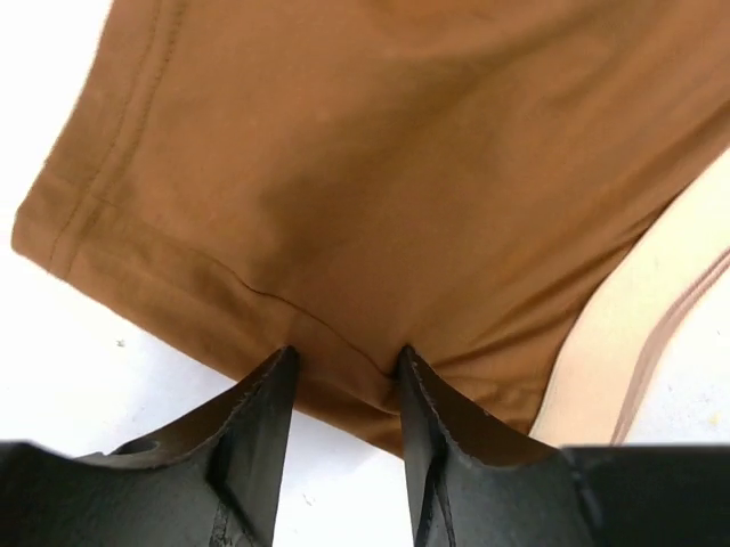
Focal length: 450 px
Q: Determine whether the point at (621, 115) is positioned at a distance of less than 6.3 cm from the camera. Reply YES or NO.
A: NO
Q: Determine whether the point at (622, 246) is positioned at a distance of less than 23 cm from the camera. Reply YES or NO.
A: YES
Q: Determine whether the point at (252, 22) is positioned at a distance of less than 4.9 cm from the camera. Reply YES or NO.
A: NO
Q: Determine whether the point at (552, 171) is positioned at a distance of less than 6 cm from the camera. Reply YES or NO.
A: NO
